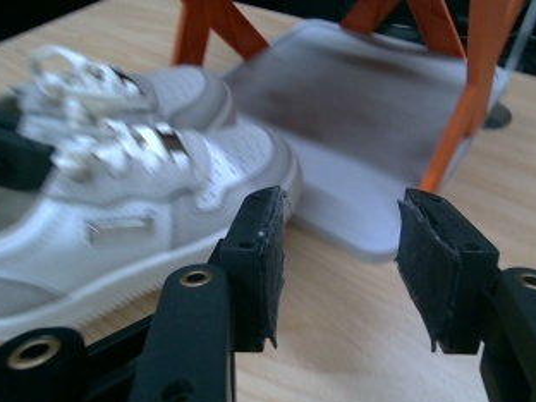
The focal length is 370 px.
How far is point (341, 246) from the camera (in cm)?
24.0
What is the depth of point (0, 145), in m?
0.143
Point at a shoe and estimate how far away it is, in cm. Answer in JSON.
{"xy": [60, 251], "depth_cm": 14.3}
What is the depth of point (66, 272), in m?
0.147
